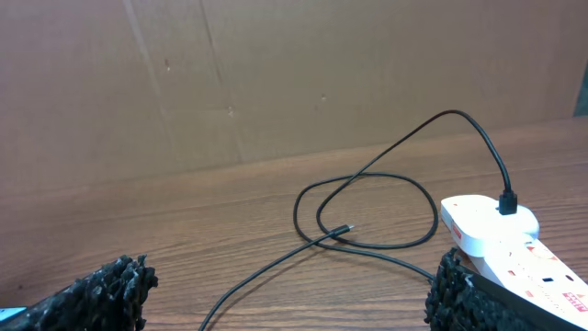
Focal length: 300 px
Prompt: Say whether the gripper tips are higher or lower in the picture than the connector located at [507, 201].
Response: lower

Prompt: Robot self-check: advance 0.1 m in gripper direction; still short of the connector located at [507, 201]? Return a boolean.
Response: true

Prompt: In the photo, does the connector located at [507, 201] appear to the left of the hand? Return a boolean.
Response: false

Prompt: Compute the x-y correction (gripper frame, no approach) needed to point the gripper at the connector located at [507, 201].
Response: 0.197 m to the right; 0.073 m down

